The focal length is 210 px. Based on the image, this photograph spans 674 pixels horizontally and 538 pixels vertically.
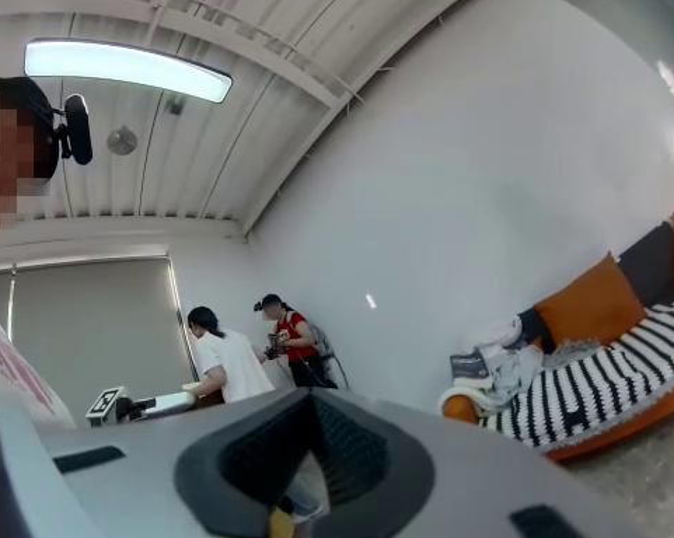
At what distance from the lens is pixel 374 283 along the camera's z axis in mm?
1547

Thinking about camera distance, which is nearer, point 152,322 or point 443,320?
point 443,320

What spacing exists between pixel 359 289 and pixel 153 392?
6.419 feet

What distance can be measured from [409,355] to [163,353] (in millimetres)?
2048

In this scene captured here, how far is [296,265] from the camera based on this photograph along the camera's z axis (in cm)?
206.8

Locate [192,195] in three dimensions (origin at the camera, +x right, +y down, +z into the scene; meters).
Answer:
(-1.420, -0.772, 1.788)

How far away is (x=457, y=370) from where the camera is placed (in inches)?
32.49

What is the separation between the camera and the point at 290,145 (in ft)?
6.016

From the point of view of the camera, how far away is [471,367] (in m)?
0.817

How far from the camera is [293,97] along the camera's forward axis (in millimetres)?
1442

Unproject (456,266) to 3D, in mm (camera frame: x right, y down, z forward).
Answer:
(707, -20, 1196)

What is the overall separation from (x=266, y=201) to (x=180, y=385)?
203.1cm

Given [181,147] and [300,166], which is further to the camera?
[300,166]

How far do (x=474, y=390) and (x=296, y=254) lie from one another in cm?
177.4

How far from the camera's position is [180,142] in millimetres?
1277

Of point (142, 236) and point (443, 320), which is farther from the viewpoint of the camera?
point (142, 236)

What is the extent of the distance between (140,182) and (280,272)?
1.622 meters

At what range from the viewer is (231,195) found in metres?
2.059

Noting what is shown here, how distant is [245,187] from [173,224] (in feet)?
2.930

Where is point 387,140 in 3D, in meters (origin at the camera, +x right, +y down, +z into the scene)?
(0.378, -0.924, 1.421)

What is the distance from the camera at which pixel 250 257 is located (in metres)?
2.454
